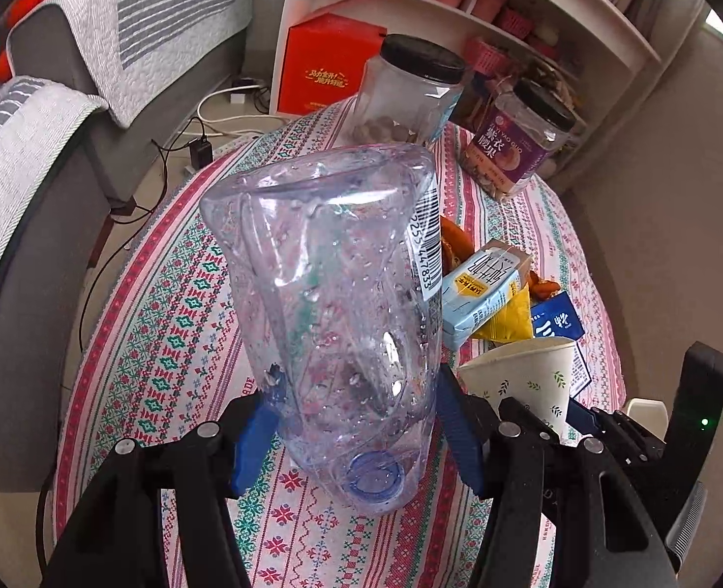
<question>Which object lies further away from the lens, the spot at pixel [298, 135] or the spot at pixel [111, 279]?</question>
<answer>spot at pixel [111, 279]</answer>
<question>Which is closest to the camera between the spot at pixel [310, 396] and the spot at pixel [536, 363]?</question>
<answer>spot at pixel [310, 396]</answer>
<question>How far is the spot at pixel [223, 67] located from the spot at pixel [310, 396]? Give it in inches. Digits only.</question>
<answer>41.1</answer>
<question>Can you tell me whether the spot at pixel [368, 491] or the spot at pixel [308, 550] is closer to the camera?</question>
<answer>spot at pixel [368, 491]</answer>
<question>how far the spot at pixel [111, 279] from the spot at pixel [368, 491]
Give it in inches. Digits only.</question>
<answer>23.7</answer>
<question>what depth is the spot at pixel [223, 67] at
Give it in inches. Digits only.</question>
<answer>27.1</answer>
